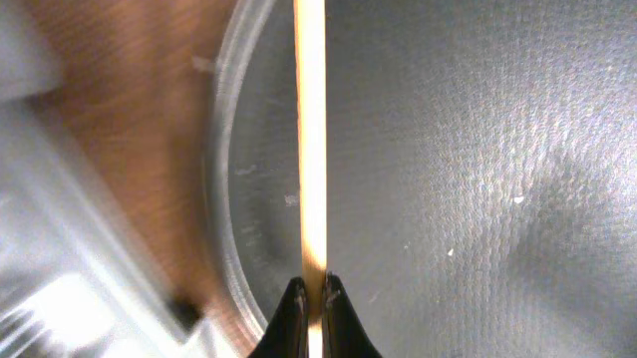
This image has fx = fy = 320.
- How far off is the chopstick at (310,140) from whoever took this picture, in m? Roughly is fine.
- Around 0.08 m
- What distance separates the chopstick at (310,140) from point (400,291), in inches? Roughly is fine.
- Around 5 in
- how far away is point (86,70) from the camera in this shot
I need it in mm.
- Around 159 mm
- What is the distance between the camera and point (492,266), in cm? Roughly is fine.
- Around 18 cm
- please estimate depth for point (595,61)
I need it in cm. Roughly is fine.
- Around 14 cm
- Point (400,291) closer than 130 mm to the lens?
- No
